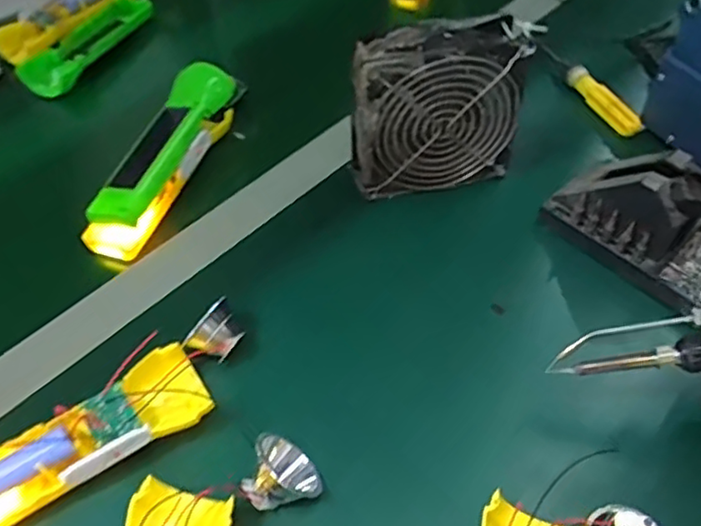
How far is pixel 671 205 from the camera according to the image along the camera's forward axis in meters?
0.411

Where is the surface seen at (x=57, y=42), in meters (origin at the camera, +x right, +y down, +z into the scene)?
(-0.291, -0.219, 0.654)

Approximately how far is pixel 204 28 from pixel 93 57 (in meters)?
0.527

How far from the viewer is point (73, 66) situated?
618 millimetres

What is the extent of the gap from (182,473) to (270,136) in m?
0.911

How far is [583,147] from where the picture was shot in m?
0.548

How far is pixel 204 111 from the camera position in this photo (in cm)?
52.8

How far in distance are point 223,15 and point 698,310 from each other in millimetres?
956

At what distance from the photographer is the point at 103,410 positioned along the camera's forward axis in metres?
0.368

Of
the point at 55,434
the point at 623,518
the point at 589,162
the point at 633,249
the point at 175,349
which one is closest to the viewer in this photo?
the point at 623,518

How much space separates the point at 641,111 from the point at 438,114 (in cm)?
20.8

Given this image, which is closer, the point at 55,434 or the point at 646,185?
the point at 55,434

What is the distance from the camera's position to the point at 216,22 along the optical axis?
1.106 meters

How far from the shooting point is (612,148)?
1.759 ft

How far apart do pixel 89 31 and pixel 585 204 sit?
519 mm

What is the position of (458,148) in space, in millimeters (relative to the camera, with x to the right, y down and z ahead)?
(82, -86, 488)

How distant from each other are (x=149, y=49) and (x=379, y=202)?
0.398 m

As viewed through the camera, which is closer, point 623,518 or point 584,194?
point 623,518

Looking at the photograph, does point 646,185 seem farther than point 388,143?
No

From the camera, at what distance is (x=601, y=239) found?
458mm

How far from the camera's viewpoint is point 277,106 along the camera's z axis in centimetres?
118.1

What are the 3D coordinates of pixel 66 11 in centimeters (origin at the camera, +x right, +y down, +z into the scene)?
(-29.0, -25.7, 67.2)

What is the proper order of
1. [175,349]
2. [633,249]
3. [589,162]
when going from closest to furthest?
1. [175,349]
2. [633,249]
3. [589,162]
